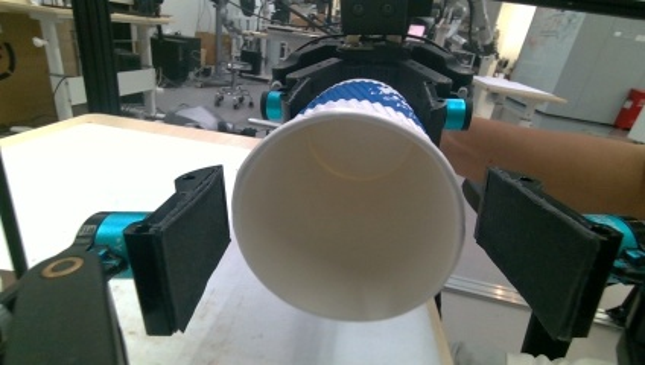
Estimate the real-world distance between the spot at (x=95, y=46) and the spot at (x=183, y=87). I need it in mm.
around 2778 millimeters

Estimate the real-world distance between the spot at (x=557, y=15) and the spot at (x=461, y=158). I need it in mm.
around 5288 millimeters

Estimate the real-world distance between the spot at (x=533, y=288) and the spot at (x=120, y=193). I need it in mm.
around 381 millimeters

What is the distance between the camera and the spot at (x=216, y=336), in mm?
around 212 millimeters

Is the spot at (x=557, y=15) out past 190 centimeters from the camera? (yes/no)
yes

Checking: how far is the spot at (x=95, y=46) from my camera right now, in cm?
around 112.7 centimeters

